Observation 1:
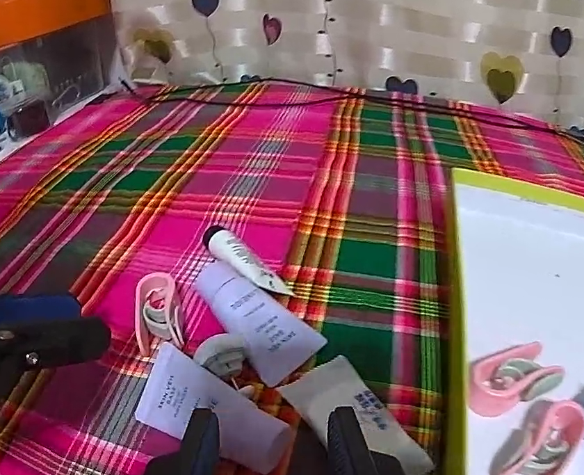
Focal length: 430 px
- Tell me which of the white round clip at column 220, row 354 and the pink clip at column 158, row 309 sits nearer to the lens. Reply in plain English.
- The white round clip is closest.
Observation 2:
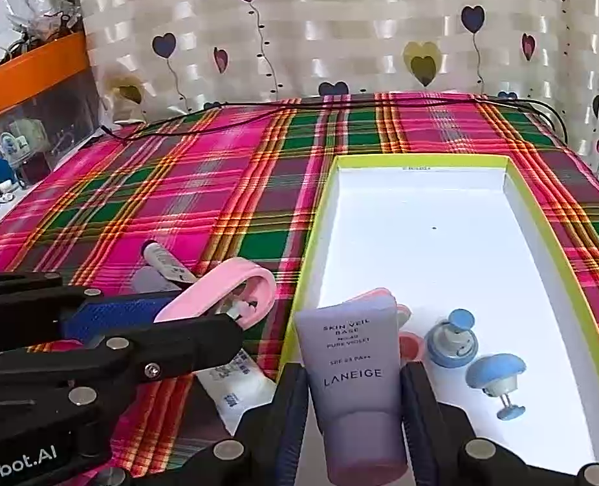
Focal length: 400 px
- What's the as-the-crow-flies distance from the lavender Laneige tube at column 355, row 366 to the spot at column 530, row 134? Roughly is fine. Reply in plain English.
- ~43 centimetres
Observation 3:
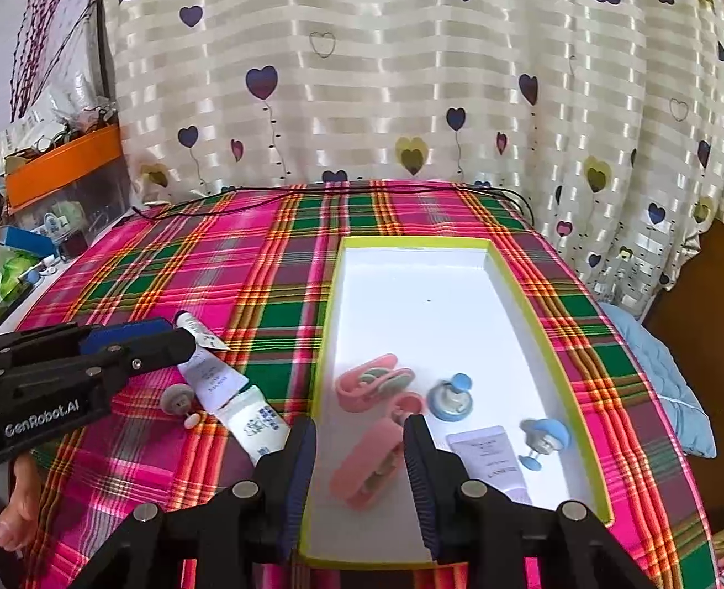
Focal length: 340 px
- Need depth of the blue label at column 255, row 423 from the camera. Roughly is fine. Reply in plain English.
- Close to 19 centimetres.
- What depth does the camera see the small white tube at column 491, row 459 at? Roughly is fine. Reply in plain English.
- Its depth is about 16 centimetres.
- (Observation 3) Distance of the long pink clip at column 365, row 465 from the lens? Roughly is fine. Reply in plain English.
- Somewhere near 15 centimetres.
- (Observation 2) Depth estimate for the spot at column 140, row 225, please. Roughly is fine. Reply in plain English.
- Its depth is about 36 centimetres.
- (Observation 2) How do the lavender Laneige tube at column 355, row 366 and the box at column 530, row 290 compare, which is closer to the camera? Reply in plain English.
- Pretty sure it's the lavender Laneige tube.
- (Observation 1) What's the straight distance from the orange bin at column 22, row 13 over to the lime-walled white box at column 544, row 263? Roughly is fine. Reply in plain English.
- It's about 66 centimetres.
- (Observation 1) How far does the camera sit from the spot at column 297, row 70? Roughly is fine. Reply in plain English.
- Approximately 61 centimetres.
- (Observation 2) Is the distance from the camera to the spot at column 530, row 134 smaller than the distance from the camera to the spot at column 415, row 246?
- No
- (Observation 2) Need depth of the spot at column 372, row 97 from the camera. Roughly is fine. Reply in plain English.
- I'd estimate 57 centimetres.
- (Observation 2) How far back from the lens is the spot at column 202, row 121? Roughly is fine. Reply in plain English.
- Its depth is about 60 centimetres.
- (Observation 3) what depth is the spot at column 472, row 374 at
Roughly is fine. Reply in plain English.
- 23 centimetres.
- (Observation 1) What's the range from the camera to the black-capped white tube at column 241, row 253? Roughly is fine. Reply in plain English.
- 24 centimetres.
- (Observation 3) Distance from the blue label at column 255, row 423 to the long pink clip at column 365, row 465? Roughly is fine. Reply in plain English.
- Roughly 8 centimetres.
